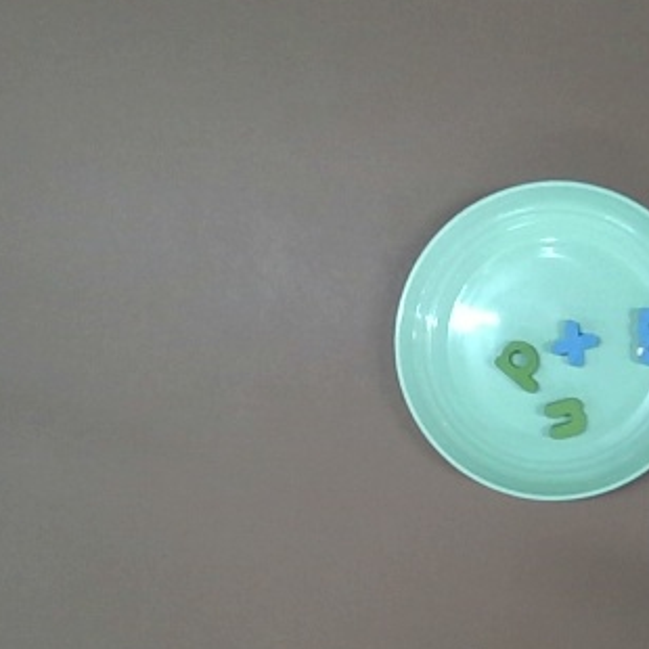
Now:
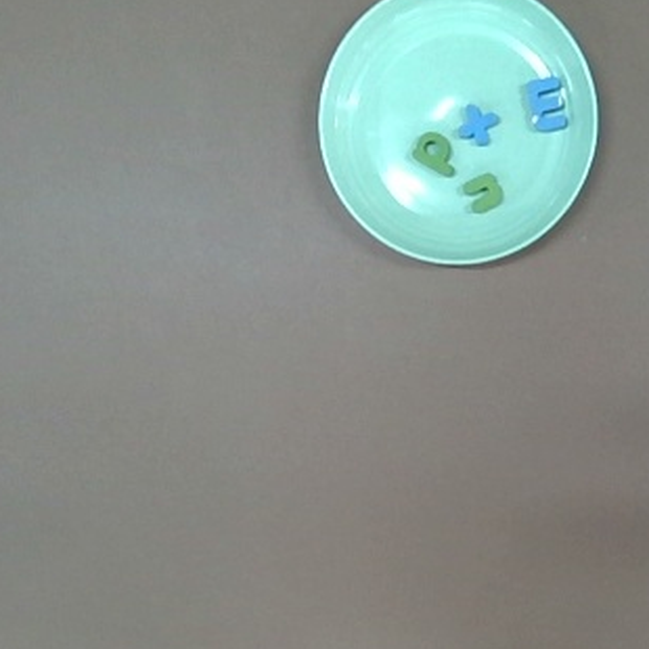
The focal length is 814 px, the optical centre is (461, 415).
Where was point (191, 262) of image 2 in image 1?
[231, 424]
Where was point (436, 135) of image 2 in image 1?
[525, 344]
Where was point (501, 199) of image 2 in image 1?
[584, 429]
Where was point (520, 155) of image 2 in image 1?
[615, 385]
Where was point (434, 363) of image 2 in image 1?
[472, 590]
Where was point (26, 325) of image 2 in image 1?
[45, 451]
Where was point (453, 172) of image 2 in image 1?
[536, 388]
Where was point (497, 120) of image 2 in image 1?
[597, 342]
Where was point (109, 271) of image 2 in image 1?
[144, 414]
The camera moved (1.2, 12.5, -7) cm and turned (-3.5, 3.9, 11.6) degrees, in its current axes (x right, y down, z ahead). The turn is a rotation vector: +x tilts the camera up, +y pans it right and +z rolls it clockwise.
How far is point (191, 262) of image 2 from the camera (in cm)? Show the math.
In image 1: (231, 424)
Lens distortion: small
With the camera's turn undone = (231, 424) rotated by (3.5, -3.9, -11.6) degrees = (172, 427)
Shift in y = 427 - 262 = 165 px
Pixels from centre = 427 - 415 = 12 px
Depth = (focal length * move down - pixels from centre * move ahead) / shift = (814 * 12.5 - 12 * (-7)) / 165 = (10175 - (-84)) / 165 = 10259 / 165 = 62.2 cm
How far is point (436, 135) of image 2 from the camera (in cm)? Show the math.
In image 1: (525, 344)
Lens distortion: small
With the camera's turn undone = (525, 344) rotated by (3.5, -3.9, -11.6) degrees = (449, 288)
Shift in y = 288 - 135 = 153 px
Pixels from centre = 288 - 415 = -127 px
Depth = (focal length * move down - pixels from centre * move ahead) / shift = (814 * 12.5 - (-127) * (-7)) / 153 = (10175 - 889) / 153 = 9286 / 153 = 60.7 cm
